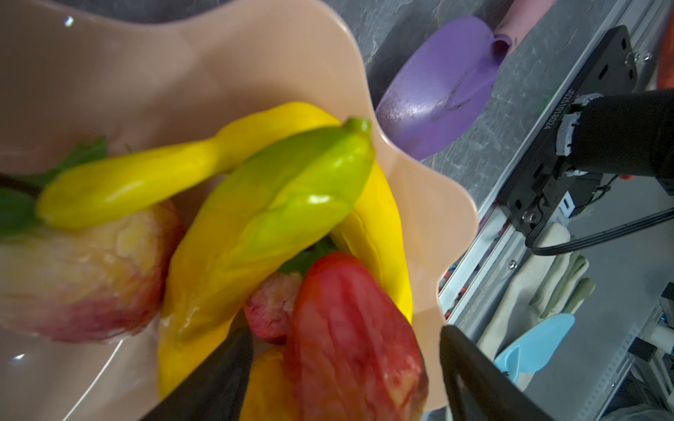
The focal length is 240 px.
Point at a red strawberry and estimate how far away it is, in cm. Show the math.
Position in the image: (350, 291)
Endpoints: (288, 336), (415, 336)
Span in the image = 415 − 288 = 127 px
Actual span ≈ 4.7 cm
Distance from the camera = focal length × actual span ÷ span in the image = 240 × 4.7 ÷ 127 = 8.9 cm
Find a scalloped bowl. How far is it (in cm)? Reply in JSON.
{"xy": [182, 73], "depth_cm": 7.6}
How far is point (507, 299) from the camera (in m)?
0.245
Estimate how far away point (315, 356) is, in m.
0.076
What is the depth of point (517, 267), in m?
0.248
